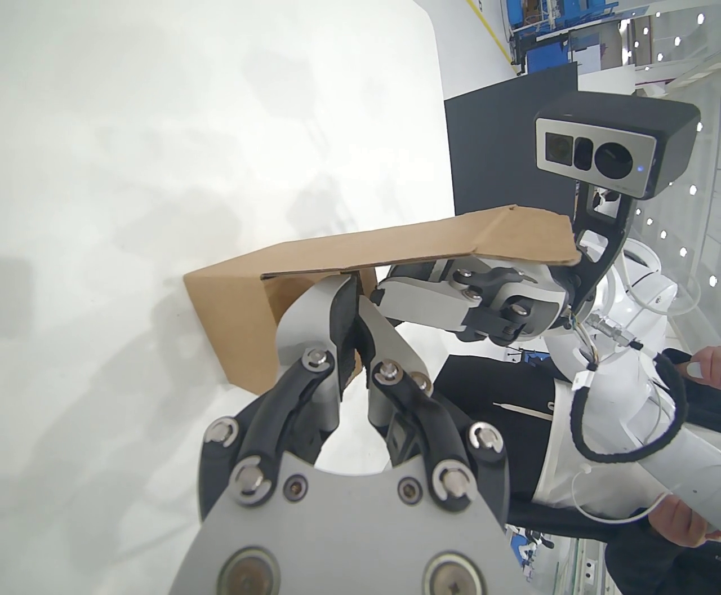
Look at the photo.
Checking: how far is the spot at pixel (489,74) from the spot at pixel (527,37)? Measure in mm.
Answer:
Around 2542 mm
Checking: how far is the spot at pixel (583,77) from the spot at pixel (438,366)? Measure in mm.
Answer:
Around 7528 mm
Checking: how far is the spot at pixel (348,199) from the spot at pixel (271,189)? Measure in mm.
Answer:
Around 94 mm
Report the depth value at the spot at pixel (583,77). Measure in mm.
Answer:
Around 4705 mm
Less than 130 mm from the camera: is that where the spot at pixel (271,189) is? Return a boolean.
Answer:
False
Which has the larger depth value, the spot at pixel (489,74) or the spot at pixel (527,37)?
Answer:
The spot at pixel (527,37)
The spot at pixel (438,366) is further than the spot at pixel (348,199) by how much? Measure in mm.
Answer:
Around 243 mm
